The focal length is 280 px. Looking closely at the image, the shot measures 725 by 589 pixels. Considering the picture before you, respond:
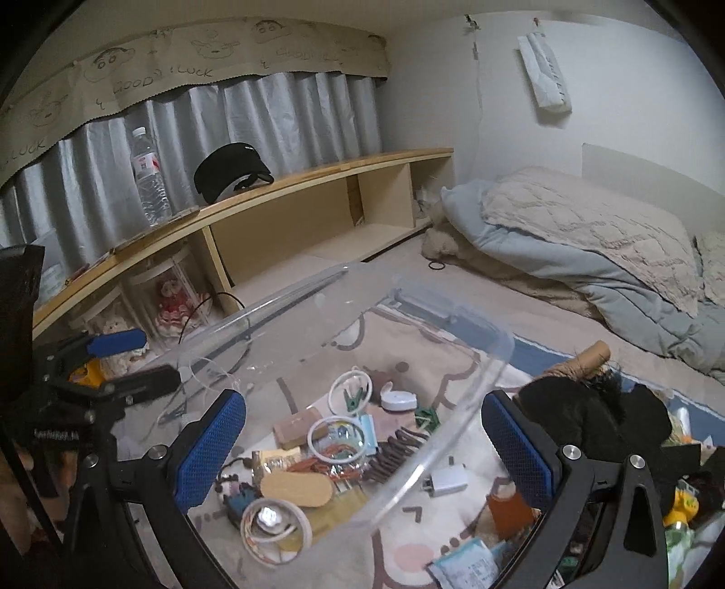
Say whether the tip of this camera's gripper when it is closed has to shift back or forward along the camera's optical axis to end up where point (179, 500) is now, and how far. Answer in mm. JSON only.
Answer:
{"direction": "back", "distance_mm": 77}

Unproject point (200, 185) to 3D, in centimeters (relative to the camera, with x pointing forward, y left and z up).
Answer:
(49.2, 36.1, 27.5)

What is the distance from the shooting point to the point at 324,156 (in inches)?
35.27

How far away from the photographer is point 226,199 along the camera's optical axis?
47.3 centimetres

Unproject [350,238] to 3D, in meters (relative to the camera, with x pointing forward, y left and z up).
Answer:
(0.942, 0.052, 0.248)

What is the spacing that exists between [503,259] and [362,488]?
0.568 meters

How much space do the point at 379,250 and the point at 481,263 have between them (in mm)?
315

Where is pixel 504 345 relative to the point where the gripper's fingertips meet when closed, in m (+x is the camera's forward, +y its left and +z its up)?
(0.111, -0.130, 0.003)

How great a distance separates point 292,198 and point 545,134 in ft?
2.972

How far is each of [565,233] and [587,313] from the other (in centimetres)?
19.6

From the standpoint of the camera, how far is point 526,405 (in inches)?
11.61

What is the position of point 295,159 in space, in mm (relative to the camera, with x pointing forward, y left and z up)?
(811, 232, 499)

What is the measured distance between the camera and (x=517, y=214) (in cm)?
58.1

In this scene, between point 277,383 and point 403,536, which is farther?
point 277,383

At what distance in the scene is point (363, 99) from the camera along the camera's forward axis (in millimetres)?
878

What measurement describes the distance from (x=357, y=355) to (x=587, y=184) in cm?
79.3

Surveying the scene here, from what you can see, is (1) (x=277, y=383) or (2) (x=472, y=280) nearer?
(1) (x=277, y=383)

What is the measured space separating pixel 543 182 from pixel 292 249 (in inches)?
30.82

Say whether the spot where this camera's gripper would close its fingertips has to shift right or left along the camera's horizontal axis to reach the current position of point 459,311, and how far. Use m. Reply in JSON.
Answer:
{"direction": "right", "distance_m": 0.105}

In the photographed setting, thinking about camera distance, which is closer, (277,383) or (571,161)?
(277,383)

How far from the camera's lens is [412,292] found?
0.348 metres

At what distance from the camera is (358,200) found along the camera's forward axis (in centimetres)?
101.3

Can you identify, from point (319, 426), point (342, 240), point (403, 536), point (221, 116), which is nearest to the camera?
point (403, 536)

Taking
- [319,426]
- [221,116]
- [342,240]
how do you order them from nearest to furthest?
[319,426]
[221,116]
[342,240]

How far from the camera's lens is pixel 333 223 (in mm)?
971

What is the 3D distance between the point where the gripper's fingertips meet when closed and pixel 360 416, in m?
0.286

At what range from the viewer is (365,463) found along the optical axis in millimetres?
311
